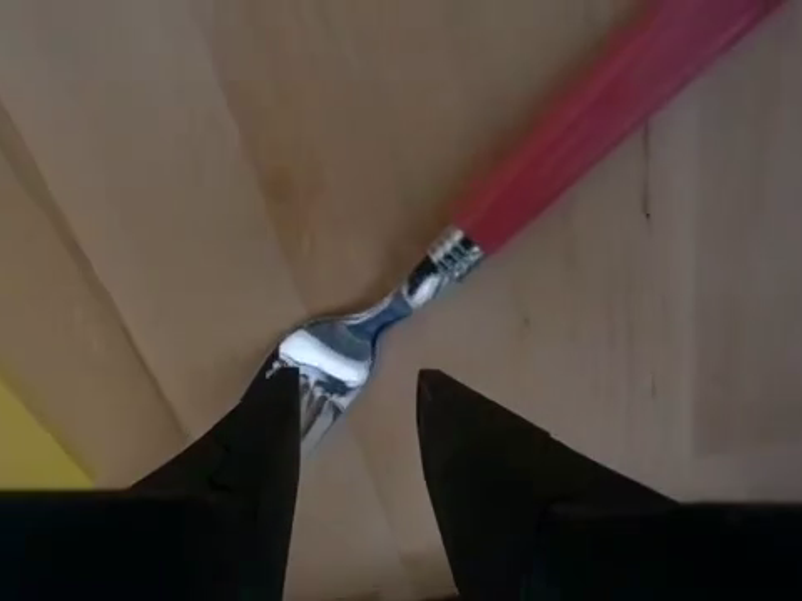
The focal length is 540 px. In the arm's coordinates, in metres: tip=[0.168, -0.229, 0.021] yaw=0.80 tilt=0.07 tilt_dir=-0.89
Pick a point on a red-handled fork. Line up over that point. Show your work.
Red-handled fork: pixel (570, 141)
Going straight down, the gripper lands at: (363, 324)
Gap right in the image ≈ 0.045 m
Gap up in the image ≈ 0.047 m
Image right, in the arm's axes = (cos(yaw), sin(yaw)) = (cos(0.80), sin(0.80)) = (0.697, 0.717)
Image up, in the arm's axes = (-sin(yaw), cos(yaw)) = (-0.717, 0.697)
Move = gap right × image right + gap up × image up = 0.045 × (0.697, 0.717) + 0.047 × (-0.717, 0.697) = (-0.002, 0.065) m
New position = tip + move = (0.168, -0.229) + (-0.002, 0.065) = (0.166, -0.164) m
Length of the move = √((-0.002)² + 0.065²) = 0.065 m
Lined up to begin with (within 0.02 m)? 0.065 ≥ 0.02, so no
